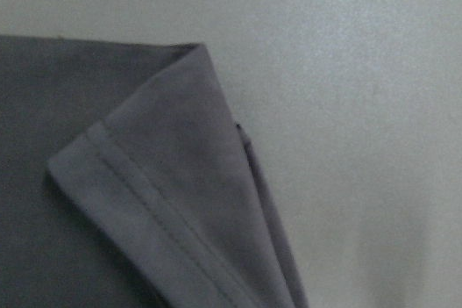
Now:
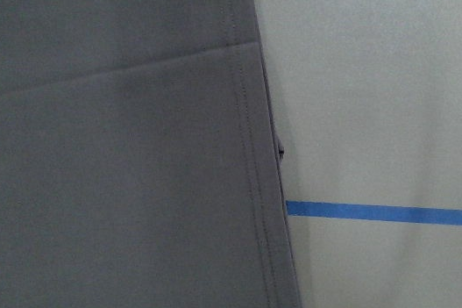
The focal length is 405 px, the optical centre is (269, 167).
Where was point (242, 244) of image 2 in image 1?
out of view
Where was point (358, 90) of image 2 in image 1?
out of view
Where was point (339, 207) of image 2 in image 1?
out of view
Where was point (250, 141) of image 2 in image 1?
out of view
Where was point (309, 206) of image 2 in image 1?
out of view
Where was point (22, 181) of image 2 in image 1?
out of view
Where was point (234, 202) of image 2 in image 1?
out of view
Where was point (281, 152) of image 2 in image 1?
out of view
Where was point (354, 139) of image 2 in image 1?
out of view
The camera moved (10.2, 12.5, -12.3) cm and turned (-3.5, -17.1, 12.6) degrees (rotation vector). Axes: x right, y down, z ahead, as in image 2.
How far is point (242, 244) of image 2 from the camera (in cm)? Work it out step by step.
Same point in image 1: out of view, so can't triangulate
Estimated depth: about 27.4 cm
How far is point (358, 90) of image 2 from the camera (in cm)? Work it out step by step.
Same point in image 1: out of view, so can't triangulate
Estimated depth: about 26.2 cm
